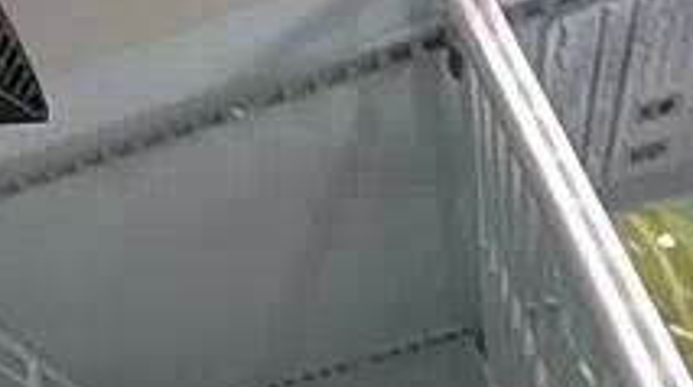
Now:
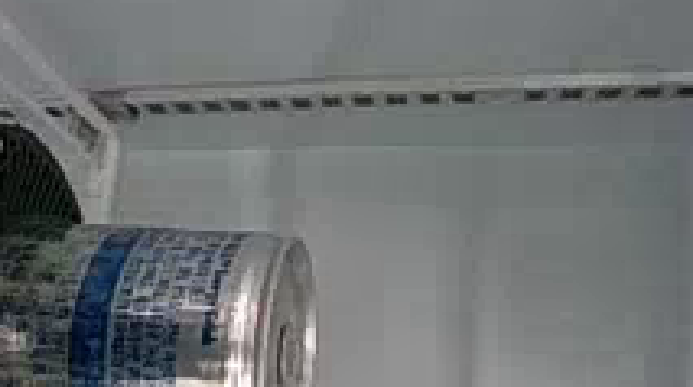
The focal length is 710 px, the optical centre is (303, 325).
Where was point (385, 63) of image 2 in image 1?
[295, 363]
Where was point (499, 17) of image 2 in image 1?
[345, 334]
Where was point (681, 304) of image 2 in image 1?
out of view
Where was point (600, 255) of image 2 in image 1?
out of view
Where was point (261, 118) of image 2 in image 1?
out of view
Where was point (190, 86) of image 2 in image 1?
out of view
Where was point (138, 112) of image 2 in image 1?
out of view
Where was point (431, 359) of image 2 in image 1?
out of view
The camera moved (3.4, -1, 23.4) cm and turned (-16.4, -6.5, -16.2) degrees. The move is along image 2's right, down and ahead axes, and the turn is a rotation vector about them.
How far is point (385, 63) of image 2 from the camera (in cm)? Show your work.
Same point in image 1: (295, 363)
Lens distortion: small
Without the rotation = (295, 363) rotated by (16.4, 6.5, 16.2) degrees = (395, 167)
Disparity in y = 167 - 63 = 104 px
Pixels from centre = 167 - 325 = -158 px
Depth = (focal length * move down - pixels from centre * move ahead) / disparity = (710 * (-1) - (-158) * 23.4) / 104 = (-710 - (-3697.2)) / 104 = 2987.2 / 104 = 28.7 cm
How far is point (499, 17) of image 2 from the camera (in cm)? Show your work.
Same point in image 1: (345, 334)
Lens distortion: small
Without the rotation = (345, 334) rotated by (16.4, 6.5, 16.2) degrees = (454, 151)
Disparity in y = 151 - 17 = 134 px
Pixels from centre = 151 - 325 = -174 px
Depth = (focal length * move down - pixels from centre * move ahead) / disparity = (710 * (-1) - (-174) * 23.4) / 134 = (-710 - (-4071.6)) / 134 = 3361.6 / 134 = 25.1 cm
